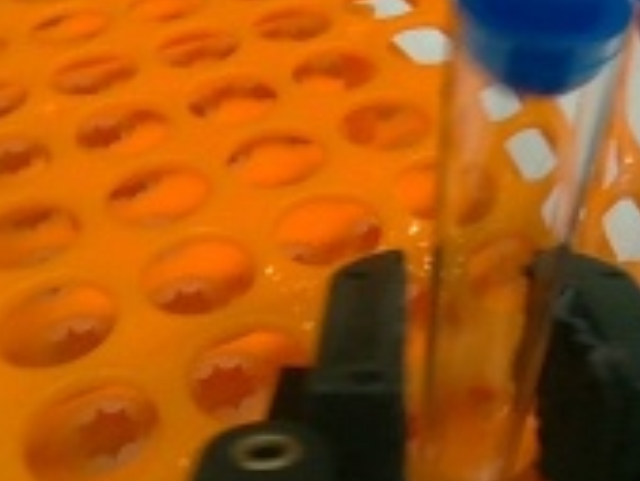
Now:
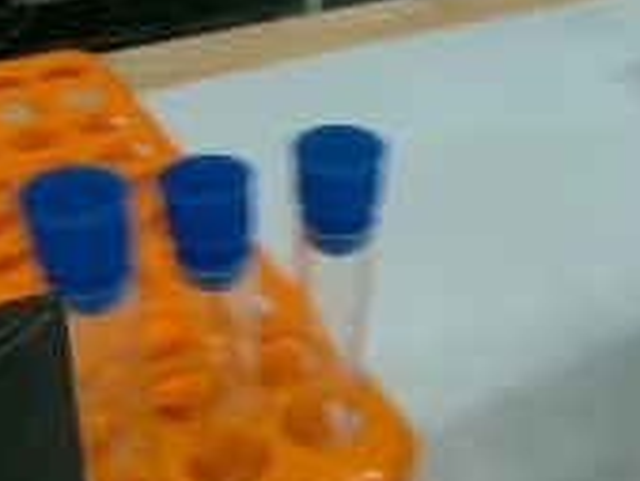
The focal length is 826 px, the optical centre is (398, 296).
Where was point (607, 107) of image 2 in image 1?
out of view
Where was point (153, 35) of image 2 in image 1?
out of view
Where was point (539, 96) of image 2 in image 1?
out of view
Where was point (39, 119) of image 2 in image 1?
out of view
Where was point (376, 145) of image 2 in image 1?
out of view
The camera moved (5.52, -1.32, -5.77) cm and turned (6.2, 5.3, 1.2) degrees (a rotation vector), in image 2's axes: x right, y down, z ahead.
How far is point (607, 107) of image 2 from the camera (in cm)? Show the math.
Same point in image 1: out of view, so can't triangulate
Depth ≈ 42.2 cm
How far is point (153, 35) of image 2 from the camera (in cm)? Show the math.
Same point in image 1: out of view, so can't triangulate
Depth ≈ 192.6 cm
